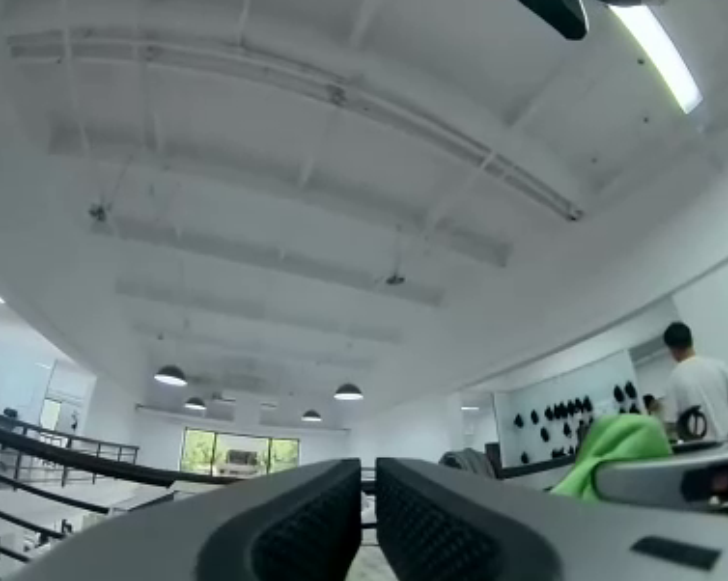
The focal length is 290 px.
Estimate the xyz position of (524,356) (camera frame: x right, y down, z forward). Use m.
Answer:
(2.047, 0.817, 3.373)

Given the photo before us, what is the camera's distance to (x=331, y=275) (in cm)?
410.0

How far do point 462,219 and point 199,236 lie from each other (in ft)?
10.900

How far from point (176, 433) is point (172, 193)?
512.5cm

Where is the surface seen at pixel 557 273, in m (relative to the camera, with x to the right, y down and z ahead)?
(2.334, -0.237, 3.156)

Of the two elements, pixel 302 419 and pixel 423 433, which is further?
pixel 302 419

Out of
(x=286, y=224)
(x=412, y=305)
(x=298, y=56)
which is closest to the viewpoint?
(x=298, y=56)

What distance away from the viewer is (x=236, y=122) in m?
2.264

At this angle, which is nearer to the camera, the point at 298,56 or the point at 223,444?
the point at 298,56

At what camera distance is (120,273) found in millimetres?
3819

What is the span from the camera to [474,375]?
13.047 feet

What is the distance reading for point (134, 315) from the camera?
14.660 feet

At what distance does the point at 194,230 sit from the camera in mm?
3413

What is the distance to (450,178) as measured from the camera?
2808mm

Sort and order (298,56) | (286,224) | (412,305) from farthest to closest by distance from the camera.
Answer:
(412,305) > (286,224) > (298,56)

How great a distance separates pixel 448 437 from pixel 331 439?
284.6 centimetres

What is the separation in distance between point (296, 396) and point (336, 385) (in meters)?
0.975

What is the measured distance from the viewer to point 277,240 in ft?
11.884

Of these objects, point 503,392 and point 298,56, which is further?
point 503,392

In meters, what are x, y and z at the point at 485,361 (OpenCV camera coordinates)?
(1.741, 1.007, 3.890)

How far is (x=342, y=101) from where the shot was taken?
6.555 ft

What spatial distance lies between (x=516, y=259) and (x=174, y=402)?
23.769 ft

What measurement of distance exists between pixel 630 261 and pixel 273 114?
365.1cm
